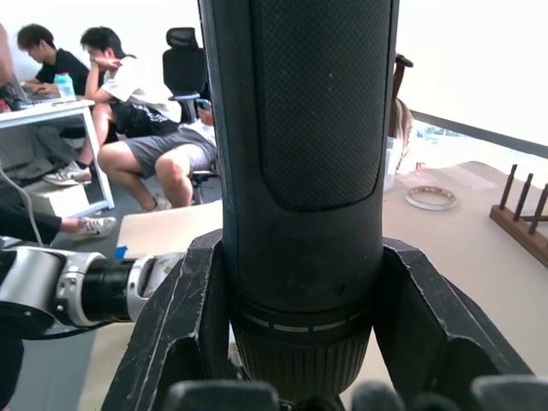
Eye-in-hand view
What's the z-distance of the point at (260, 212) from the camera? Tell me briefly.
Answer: Its depth is about 0.066 metres.
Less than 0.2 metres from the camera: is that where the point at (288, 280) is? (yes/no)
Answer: yes
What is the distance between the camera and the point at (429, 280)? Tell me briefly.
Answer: Depth: 0.068 metres.
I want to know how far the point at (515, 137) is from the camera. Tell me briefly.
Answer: Depth: 0.786 metres.
